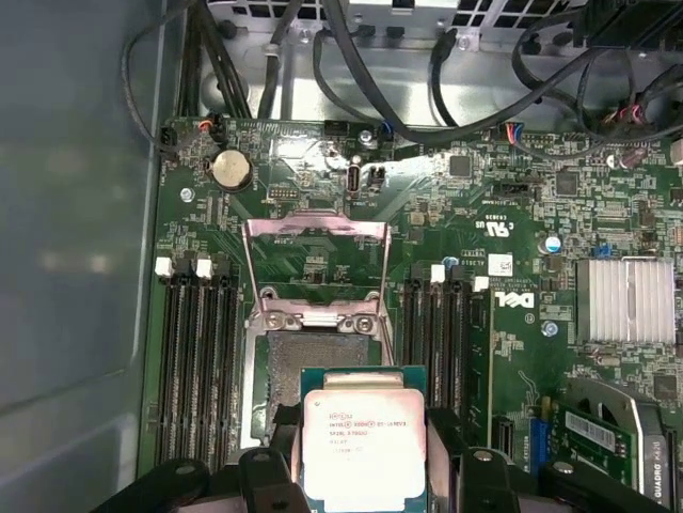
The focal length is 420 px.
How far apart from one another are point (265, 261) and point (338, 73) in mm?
120

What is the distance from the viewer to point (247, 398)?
21.8 cm

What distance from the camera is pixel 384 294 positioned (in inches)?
8.84

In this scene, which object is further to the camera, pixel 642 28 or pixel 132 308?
pixel 132 308

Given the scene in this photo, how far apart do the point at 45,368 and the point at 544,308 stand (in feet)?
0.747

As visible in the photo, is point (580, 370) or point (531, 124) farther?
point (531, 124)

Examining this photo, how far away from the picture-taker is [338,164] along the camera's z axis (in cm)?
23.0

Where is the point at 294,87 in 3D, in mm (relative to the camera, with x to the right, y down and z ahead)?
(-28, -103, 249)

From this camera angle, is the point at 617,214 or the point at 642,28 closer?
the point at 642,28

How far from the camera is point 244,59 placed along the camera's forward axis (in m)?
0.254

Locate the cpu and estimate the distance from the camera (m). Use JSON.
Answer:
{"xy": [363, 440], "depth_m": 0.140}

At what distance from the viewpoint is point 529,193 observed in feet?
0.752

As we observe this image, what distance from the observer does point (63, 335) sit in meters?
0.160

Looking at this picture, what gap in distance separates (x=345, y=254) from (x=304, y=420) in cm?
10.3

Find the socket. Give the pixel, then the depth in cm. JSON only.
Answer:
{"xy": [310, 350], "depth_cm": 21.9}

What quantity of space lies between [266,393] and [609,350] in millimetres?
182

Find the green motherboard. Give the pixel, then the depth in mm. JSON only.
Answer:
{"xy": [512, 322], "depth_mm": 223}

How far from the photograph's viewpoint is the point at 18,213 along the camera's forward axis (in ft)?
0.444

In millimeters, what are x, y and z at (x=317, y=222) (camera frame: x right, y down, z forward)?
(-13, -21, 224)

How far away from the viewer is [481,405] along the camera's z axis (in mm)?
195
